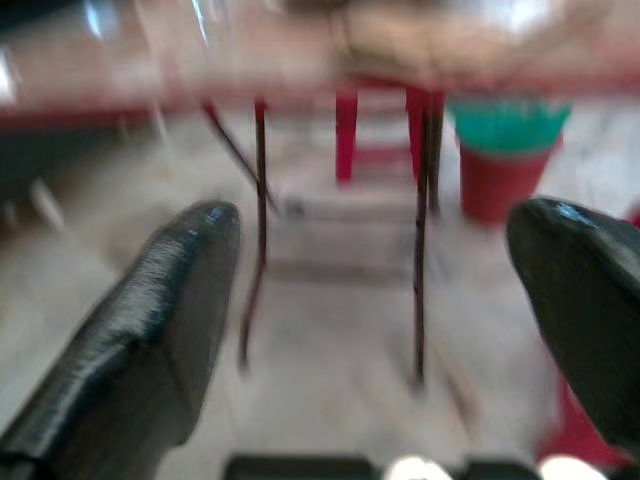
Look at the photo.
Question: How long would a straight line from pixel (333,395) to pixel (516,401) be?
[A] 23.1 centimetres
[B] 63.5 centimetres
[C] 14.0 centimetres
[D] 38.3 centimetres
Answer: [D] 38.3 centimetres

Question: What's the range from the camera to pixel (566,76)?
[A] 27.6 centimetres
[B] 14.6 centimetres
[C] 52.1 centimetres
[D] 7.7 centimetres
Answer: [A] 27.6 centimetres

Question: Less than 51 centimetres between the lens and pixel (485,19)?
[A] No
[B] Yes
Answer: [B] Yes

